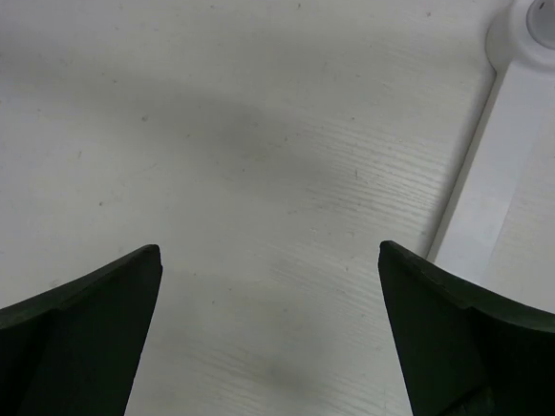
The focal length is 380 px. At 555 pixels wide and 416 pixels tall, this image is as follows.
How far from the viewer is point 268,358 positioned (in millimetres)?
237

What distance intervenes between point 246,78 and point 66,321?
20.4cm

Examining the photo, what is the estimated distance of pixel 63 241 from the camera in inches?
9.91

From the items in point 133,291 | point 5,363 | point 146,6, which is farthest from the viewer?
point 146,6

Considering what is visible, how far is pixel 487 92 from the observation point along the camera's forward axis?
0.795 ft

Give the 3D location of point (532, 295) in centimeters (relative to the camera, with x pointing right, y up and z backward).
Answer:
(15.8, -5.4, -23.0)

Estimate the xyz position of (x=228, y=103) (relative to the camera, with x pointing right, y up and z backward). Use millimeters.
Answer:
(-33, 70, -253)

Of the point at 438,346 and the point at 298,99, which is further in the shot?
the point at 298,99

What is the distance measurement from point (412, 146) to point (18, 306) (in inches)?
8.75

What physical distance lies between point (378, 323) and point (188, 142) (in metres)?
0.17

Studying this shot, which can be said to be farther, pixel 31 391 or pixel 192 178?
pixel 192 178

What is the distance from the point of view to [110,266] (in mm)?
118

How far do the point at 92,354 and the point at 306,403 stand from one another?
173 mm

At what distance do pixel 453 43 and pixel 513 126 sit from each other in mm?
71

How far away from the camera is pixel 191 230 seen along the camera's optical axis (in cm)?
24.7

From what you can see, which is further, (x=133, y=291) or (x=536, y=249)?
(x=536, y=249)

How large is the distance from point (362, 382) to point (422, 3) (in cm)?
25.1

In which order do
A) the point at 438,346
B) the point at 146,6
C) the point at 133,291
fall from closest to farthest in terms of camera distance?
the point at 438,346 < the point at 133,291 < the point at 146,6

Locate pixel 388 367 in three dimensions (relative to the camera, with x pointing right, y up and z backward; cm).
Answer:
(6.8, -9.9, -23.2)

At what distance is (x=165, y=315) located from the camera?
0.799 ft

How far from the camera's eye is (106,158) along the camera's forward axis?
25.5 cm

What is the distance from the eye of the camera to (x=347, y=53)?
0.25m

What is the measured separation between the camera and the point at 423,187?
24.0 centimetres
